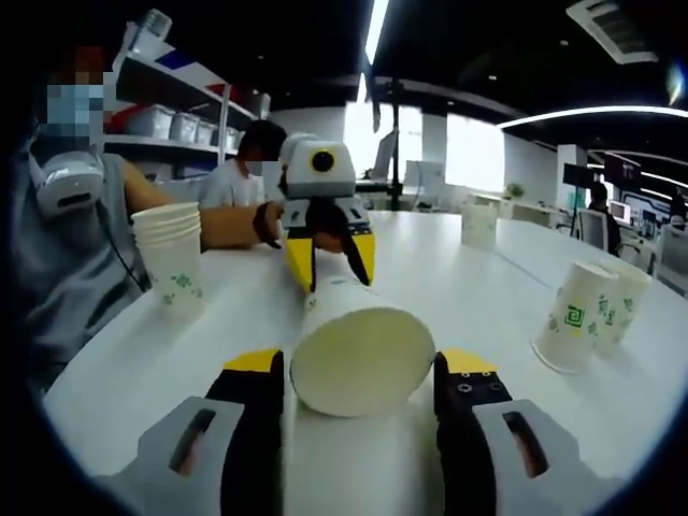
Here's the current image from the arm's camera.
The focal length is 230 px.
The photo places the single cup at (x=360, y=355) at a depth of 91 mm.
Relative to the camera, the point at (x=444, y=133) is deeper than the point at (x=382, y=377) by 4229 mm.
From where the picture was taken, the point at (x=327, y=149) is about 211 mm away.
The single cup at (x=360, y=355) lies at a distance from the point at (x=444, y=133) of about 5399 mm.
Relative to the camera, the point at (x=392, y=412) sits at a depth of 109 mm.
